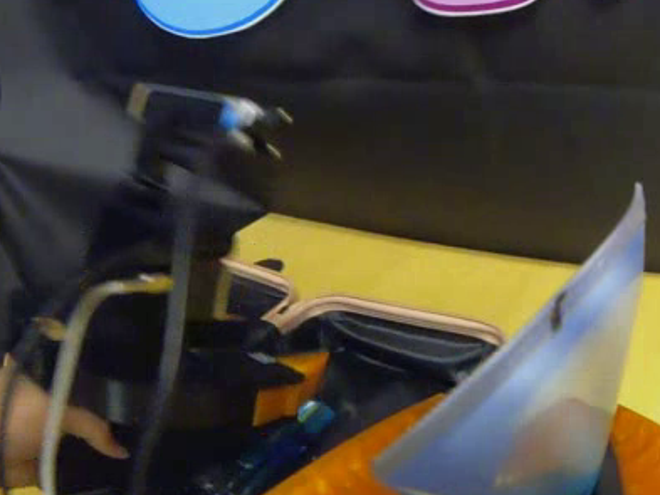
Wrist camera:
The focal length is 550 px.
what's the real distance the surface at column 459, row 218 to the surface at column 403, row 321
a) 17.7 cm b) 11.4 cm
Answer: a
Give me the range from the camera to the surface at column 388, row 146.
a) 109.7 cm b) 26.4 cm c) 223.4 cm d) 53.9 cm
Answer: d
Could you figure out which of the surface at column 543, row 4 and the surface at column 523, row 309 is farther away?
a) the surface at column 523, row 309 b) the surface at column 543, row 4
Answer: a
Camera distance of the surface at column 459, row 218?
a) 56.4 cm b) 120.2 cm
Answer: a
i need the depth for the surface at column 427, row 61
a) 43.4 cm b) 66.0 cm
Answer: a
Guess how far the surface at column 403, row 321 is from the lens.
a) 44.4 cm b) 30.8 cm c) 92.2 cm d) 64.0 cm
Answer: a
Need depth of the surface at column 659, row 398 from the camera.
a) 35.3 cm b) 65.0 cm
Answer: a
